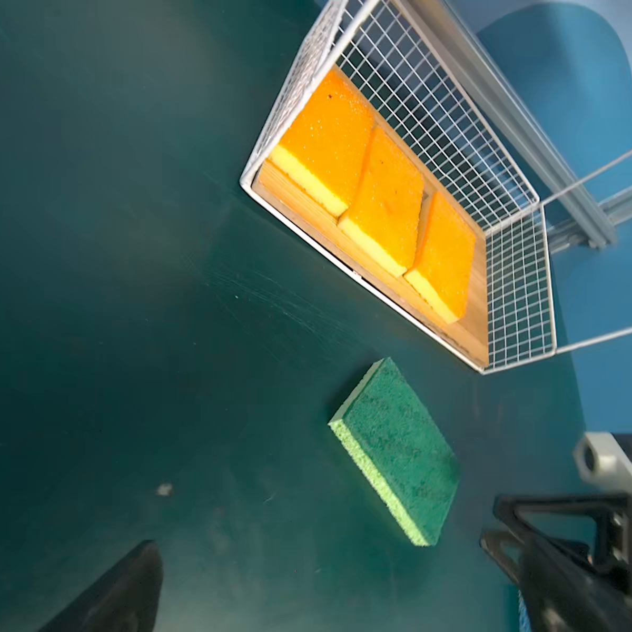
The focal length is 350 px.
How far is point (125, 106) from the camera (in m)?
0.203
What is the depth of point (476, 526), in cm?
31.1
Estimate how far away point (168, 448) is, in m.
0.174
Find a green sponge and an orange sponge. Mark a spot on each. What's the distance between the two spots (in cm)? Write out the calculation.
Green sponge: at (387, 433), depth ~ 24.5 cm
Orange sponge: at (440, 273), depth ~ 31.5 cm
Offset across the image ~ 12.8 cm
Depth offset = 31.5 - 24.5 = 7.0 cm
Straight-line distance = sqrt(offset across the image**2 + depth offset**2) = sqrt(12.8**2 + 7.0**2) = 14.6 cm
